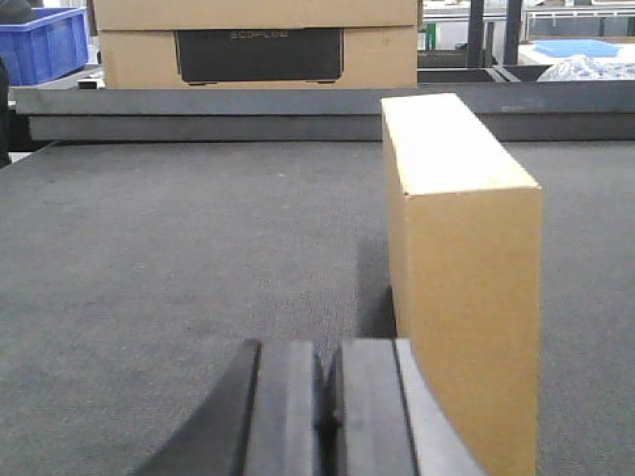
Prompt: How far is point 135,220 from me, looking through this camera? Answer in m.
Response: About 0.678 m

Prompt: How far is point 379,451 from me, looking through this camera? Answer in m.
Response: About 0.084 m

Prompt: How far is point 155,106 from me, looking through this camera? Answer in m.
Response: About 0.952 m

